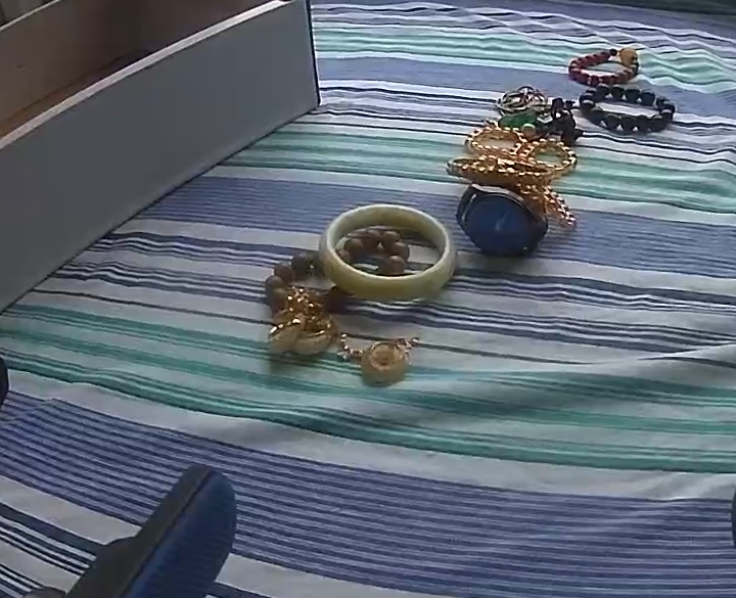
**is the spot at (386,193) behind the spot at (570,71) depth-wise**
No

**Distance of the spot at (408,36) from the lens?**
59.4 cm

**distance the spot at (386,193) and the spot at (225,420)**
18.8 cm

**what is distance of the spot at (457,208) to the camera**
39.4 cm

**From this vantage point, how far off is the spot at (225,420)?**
29.7 cm

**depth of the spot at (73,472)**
28.2 cm

